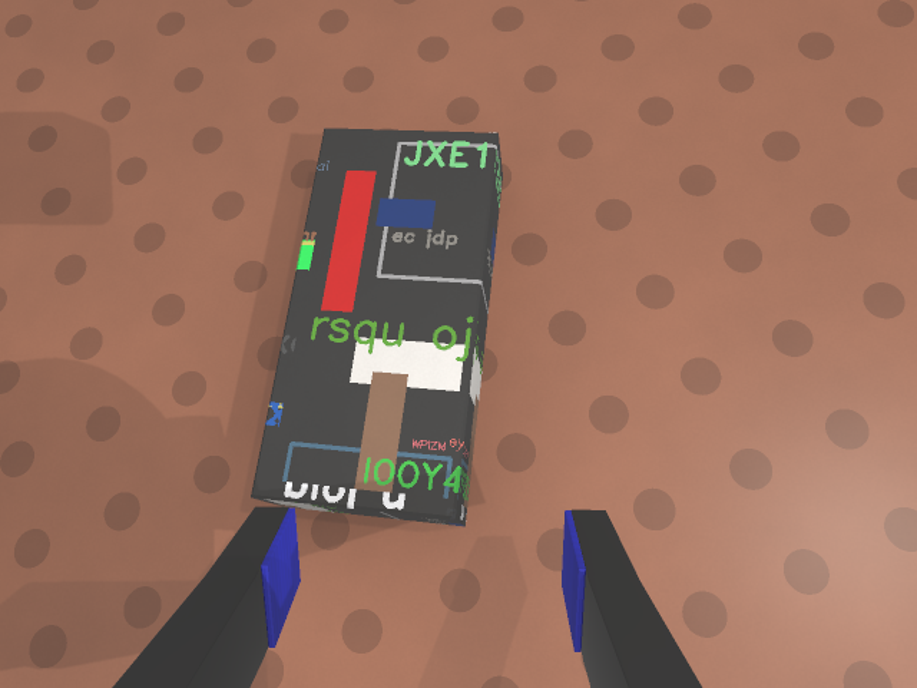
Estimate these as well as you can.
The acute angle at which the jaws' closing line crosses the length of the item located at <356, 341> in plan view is 84 deg.
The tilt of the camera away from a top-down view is 20 deg.
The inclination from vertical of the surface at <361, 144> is 90 deg.
